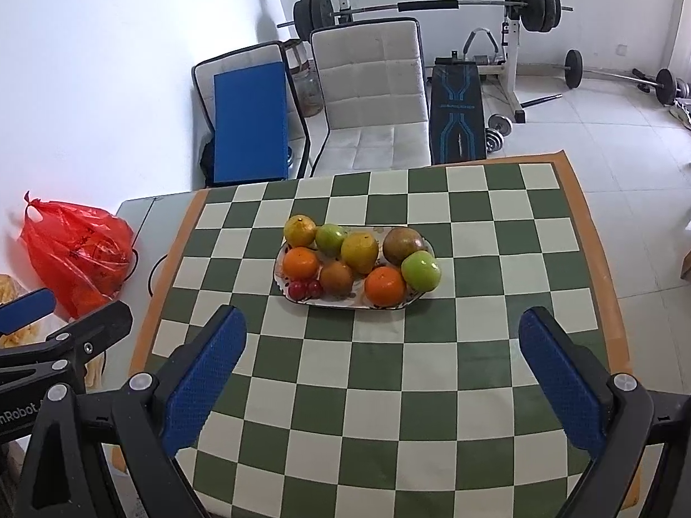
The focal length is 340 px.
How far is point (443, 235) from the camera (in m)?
0.600
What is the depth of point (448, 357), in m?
0.462
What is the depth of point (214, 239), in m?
0.669
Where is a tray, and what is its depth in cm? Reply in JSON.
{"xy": [357, 299], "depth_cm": 53.0}
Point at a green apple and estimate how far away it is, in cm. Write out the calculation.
Location: (422, 274)
Edge pixels: (410, 254), (431, 290)
Size in the image = √((431 − 410)² + (290 − 254)²) = 42 px
True size ≈ 6.1 cm
Depth = focal length × true size / size in the image = 340 × 6.1 / 42 = 49.4 cm
